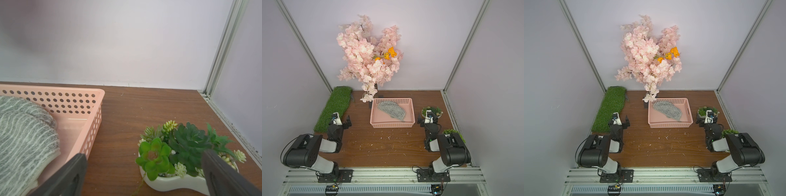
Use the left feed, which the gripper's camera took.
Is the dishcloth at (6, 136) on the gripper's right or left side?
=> left
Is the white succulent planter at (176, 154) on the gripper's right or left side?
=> right
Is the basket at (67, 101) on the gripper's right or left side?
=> left
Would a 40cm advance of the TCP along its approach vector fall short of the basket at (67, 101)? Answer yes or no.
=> No
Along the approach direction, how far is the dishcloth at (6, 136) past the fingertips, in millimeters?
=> 100
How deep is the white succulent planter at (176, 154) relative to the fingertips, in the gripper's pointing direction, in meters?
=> 0.059
